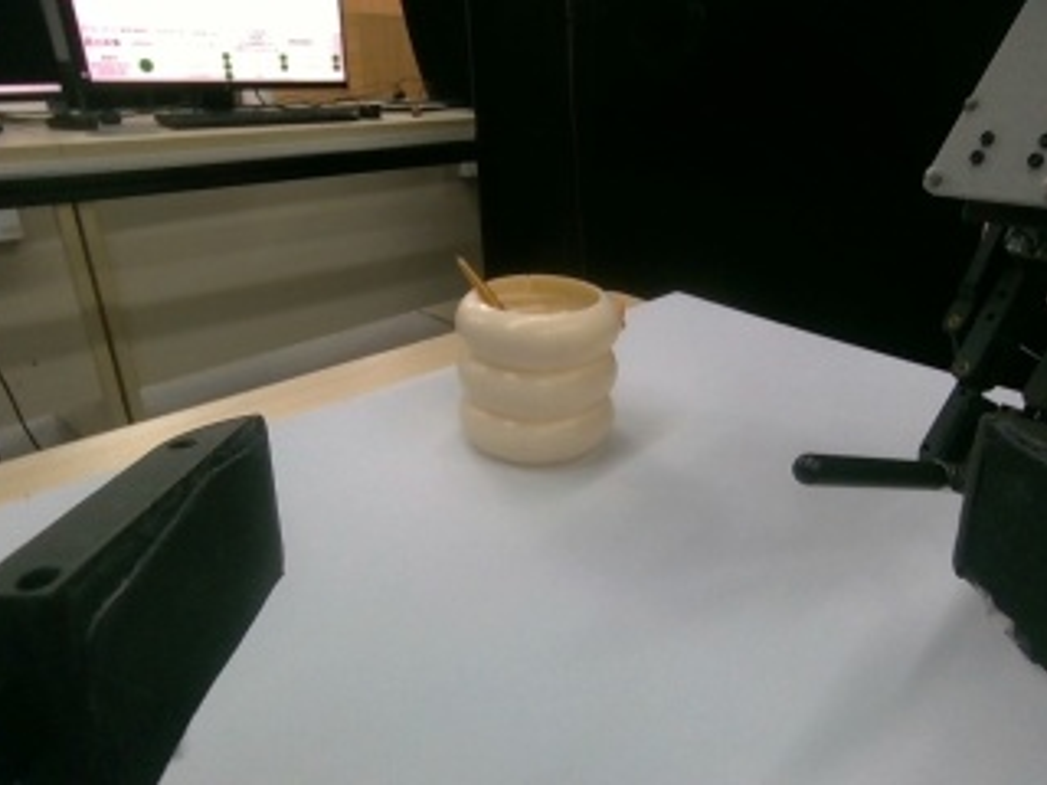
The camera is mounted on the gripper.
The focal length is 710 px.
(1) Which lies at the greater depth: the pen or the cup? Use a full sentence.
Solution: Out of the pen and the cup, the one further from the camera is the cup.
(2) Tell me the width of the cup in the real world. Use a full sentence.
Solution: Side to side, the width of the cup is about 96 mm.
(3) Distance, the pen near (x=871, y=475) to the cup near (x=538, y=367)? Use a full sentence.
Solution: A string stretched from the pen to the cup would measure 203 mm.
